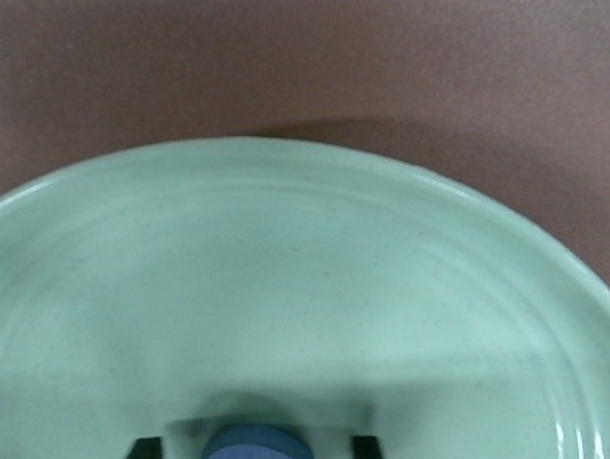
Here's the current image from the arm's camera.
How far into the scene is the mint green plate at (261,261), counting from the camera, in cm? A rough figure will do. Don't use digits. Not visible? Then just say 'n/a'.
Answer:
fourteen centimetres
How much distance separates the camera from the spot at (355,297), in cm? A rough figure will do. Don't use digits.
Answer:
fourteen centimetres
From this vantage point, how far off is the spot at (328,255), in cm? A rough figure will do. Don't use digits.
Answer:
thirteen centimetres
